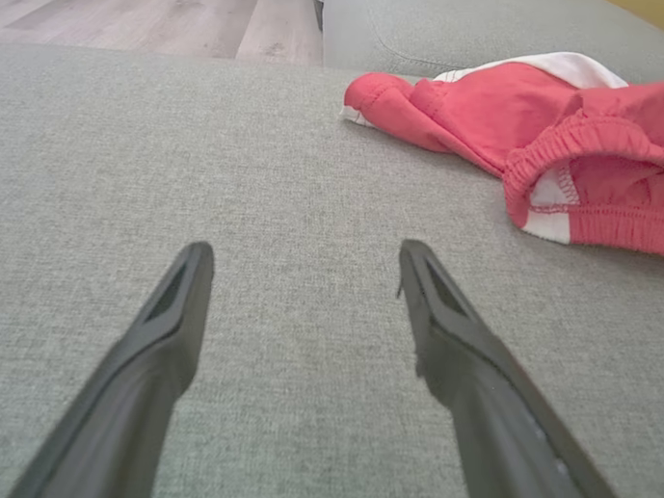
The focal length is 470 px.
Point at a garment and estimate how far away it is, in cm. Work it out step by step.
Location: (656, 167)
Opposite edges: (604, 244), (661, 82)
Apparent size = √((661 − 604)² + (244 − 82)²) = 172 px
Physical size ≈ 7.6 cm
Distance = focal length × physical size ÷ apparent size = 470 × 7.6 ÷ 172 = 20.8 cm
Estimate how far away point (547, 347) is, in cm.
16.9
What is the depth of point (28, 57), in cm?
36.1
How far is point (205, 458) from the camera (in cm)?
13.3
